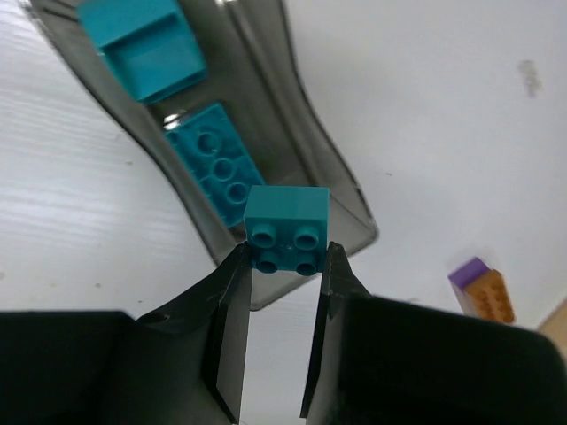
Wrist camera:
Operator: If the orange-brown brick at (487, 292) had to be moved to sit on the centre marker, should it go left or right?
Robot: Left
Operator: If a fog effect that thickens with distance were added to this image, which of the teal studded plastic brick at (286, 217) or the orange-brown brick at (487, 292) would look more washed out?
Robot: The orange-brown brick
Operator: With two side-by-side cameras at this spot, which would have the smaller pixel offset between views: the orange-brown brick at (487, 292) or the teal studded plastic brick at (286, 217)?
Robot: The orange-brown brick
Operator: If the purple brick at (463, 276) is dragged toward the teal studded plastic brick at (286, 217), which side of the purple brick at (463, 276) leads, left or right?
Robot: Left
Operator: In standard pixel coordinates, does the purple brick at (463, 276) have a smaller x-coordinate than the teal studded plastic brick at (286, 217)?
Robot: No
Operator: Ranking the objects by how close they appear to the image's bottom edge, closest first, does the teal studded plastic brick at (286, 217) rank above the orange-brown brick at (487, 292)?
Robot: No
